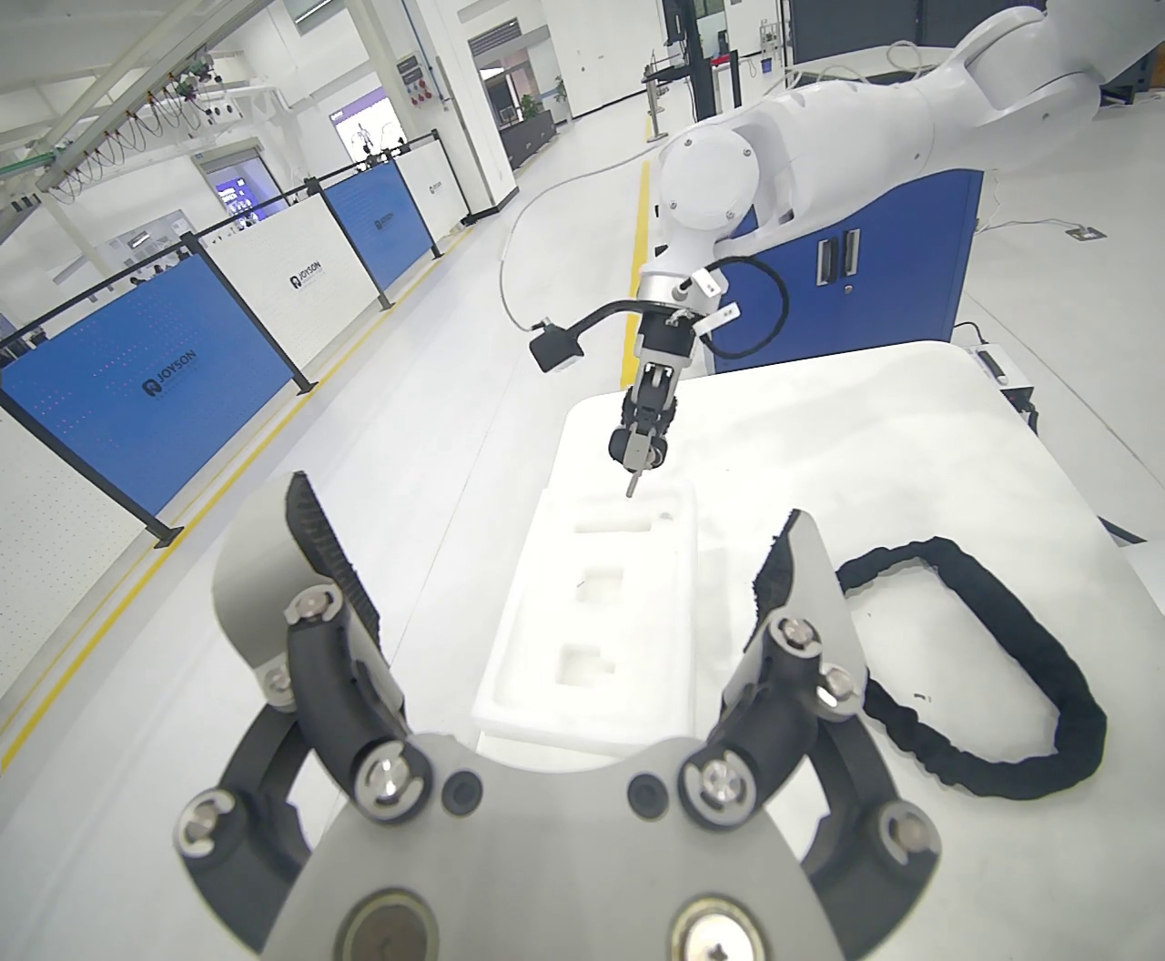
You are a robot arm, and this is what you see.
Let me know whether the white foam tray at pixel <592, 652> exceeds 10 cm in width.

yep

